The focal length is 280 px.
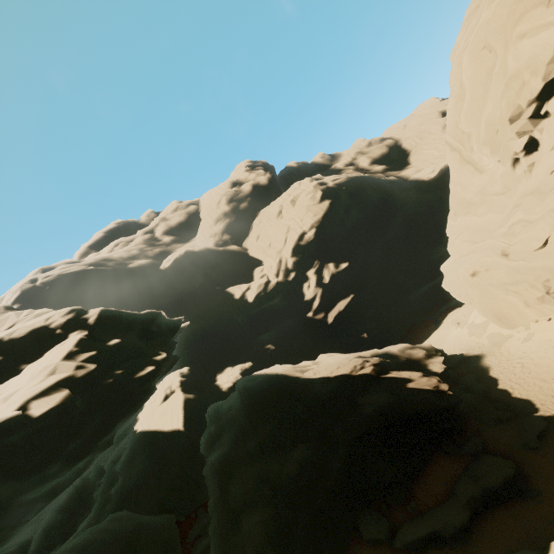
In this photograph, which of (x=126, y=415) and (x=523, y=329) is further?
(x=523, y=329)

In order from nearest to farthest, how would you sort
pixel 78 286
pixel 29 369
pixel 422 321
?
pixel 29 369, pixel 422 321, pixel 78 286

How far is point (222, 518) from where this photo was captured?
655 inches

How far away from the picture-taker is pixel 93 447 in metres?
10.2

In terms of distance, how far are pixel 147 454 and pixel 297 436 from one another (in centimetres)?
2532

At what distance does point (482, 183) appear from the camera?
25.4 metres

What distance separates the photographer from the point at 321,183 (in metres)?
61.9

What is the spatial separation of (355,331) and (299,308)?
11511 mm

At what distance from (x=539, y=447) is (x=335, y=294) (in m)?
41.5

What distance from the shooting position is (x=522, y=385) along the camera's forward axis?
57.7 feet

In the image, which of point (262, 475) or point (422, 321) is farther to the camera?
point (422, 321)

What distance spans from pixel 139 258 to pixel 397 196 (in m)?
65.5

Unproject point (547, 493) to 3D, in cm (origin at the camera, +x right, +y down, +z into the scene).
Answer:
(1095, 878, 1121)

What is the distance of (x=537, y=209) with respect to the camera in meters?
20.7

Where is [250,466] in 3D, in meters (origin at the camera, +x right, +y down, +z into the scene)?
(-1.67, 11.96, 17.52)

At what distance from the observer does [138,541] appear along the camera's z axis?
22.4m

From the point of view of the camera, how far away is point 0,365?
1369 cm

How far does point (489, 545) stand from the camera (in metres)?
10.9

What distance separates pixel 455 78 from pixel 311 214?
110 ft

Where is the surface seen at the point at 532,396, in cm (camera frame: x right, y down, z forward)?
(1502, 704, 1627)

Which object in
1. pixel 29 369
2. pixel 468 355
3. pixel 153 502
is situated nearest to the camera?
pixel 29 369

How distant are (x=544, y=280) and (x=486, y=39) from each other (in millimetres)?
17632

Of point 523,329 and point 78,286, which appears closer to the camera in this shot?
point 523,329
